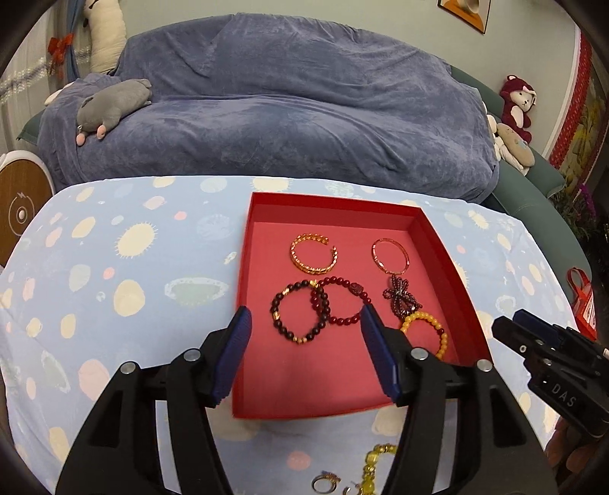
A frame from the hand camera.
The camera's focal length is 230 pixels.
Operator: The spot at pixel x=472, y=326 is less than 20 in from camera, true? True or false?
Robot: True.
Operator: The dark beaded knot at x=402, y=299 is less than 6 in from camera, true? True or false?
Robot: False.
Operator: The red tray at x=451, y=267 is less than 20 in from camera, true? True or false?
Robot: True.
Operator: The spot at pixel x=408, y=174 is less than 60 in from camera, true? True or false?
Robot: True.
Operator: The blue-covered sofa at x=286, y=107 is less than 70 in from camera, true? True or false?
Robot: True.
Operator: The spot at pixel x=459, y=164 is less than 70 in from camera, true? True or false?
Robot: True.
